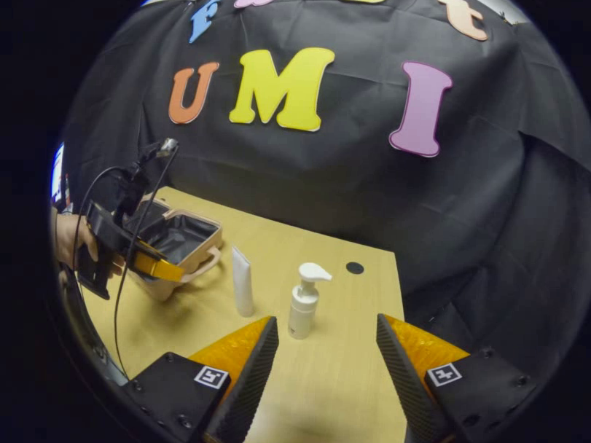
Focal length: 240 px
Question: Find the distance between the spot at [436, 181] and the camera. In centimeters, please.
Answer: I'd estimate 57.6 centimeters.

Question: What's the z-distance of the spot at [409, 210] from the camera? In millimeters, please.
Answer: I'd say 645 millimeters.

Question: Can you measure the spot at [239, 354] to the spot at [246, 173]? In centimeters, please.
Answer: About 72.7 centimeters, straight-line.

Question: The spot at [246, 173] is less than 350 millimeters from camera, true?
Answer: No.

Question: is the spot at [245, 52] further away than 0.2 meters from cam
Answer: Yes.

